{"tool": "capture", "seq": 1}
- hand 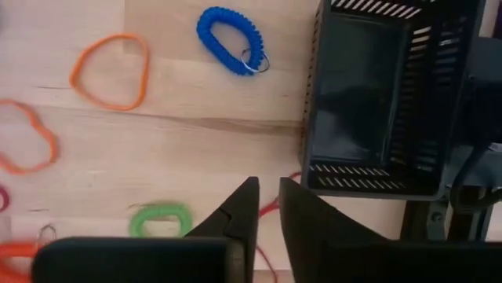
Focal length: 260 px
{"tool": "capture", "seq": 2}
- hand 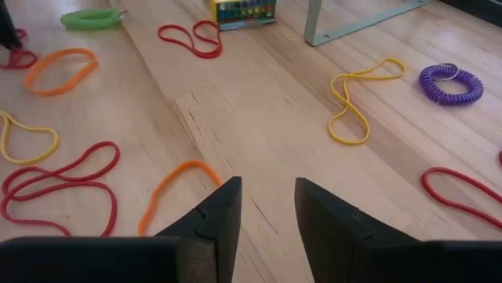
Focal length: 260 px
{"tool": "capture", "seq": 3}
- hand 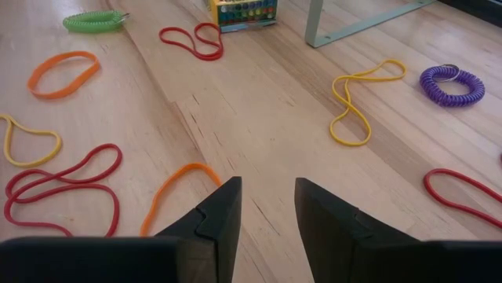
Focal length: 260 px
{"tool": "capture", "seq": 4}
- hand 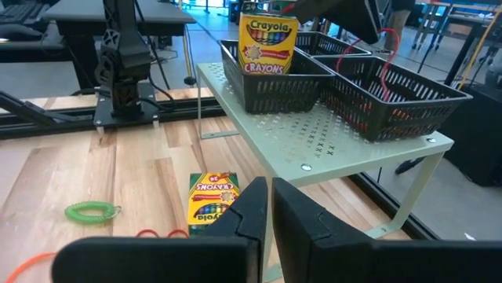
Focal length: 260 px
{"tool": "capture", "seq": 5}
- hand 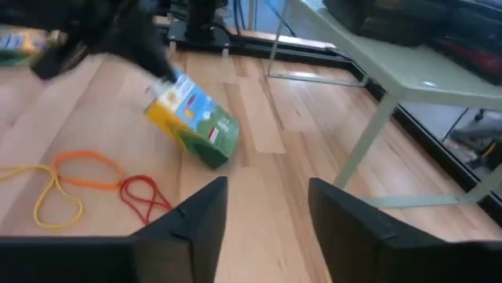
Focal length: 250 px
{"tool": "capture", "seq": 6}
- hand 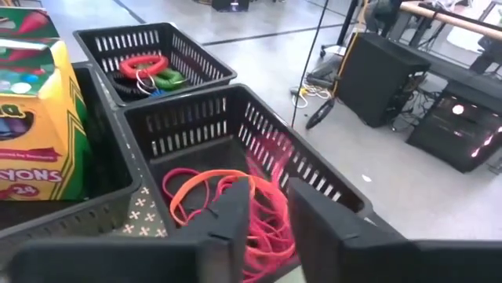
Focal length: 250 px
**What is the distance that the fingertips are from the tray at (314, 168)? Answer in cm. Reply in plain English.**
Roughly 8.1 cm.

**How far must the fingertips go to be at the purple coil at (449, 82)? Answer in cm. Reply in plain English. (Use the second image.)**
23.3 cm away.

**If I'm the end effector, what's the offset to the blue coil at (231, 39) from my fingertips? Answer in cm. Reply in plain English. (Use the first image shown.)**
That's 2.5 cm left, 6.2 cm up and 12.8 cm forward.

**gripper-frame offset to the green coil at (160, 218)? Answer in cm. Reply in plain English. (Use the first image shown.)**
That's 8.8 cm left, 8.3 cm down and 8.9 cm forward.

